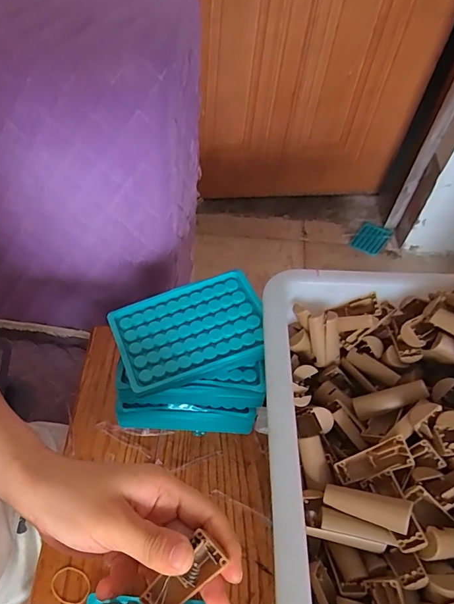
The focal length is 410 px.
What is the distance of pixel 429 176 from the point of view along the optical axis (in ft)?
5.106

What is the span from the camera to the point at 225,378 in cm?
35.2

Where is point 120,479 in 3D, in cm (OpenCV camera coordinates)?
(-5.7, 9.5, 19.8)

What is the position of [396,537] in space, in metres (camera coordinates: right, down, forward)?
(0.105, 0.149, 0.251)

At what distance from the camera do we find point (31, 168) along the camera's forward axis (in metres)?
0.429

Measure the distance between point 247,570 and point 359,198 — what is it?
1.653 metres

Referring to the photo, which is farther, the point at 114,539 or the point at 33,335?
the point at 33,335

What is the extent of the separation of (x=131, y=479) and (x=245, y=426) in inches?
7.67

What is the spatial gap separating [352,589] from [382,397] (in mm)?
142

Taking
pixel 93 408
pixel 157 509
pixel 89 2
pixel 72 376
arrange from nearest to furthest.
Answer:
pixel 157 509, pixel 93 408, pixel 89 2, pixel 72 376

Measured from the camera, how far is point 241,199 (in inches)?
65.39

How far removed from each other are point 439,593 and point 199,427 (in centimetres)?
21.9

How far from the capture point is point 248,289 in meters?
0.392

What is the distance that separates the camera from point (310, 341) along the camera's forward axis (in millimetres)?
374

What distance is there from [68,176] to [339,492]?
0.388 metres

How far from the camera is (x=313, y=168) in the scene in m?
1.599

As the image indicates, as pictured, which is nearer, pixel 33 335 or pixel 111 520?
pixel 111 520

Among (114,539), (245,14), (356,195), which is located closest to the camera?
(114,539)

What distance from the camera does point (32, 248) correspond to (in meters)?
0.485

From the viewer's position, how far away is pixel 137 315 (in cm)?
37.3

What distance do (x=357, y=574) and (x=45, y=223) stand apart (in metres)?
0.449

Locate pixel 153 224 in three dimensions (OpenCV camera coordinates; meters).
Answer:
(-0.085, -0.080, 0.469)
